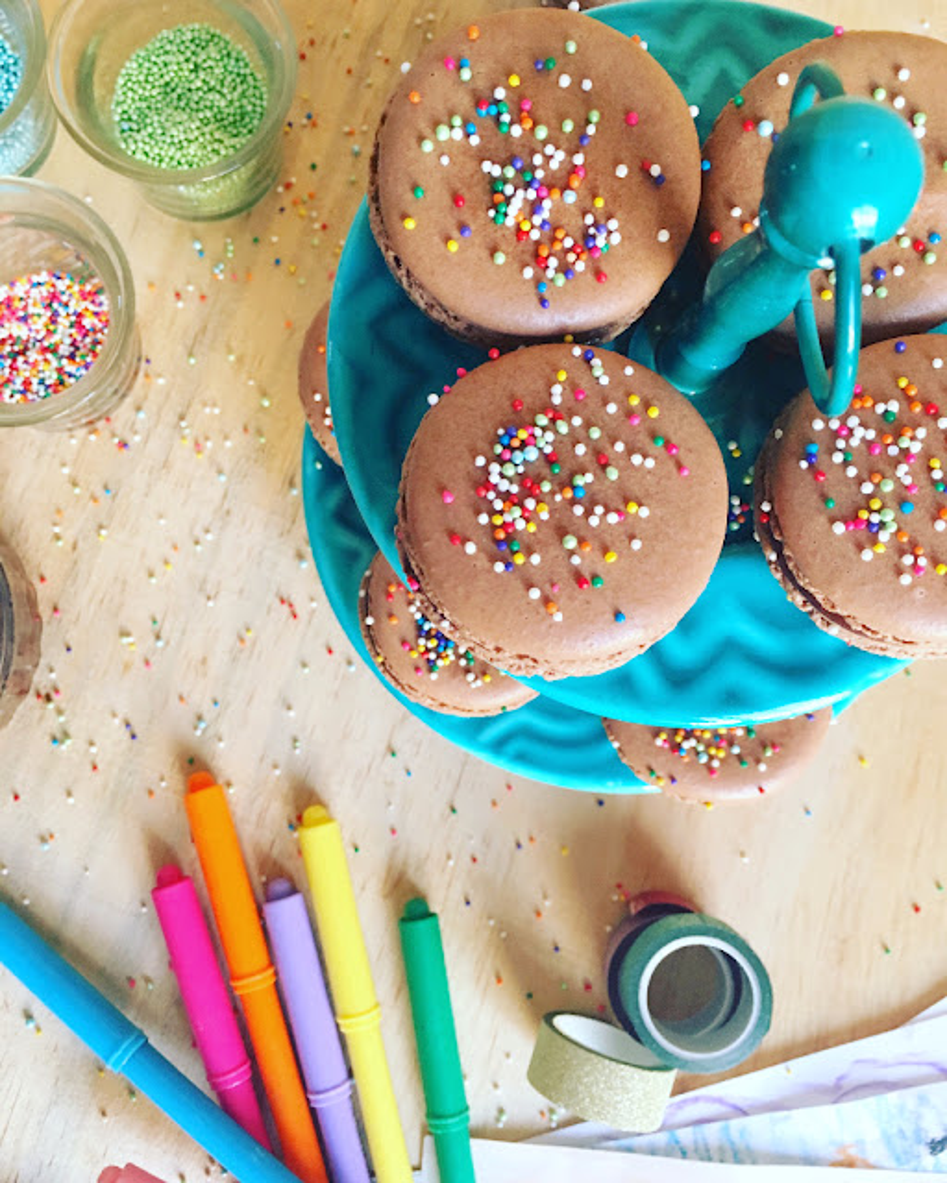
the pink marker at (206,1000) width (real):
10 millimeters
the chocolate macaron at (535,180) width (real):
56 millimeters
the washi tape roll at (688,991) width (real):
40 millimeters
the macaron shell at (609,555) width (real):
55 millimeters
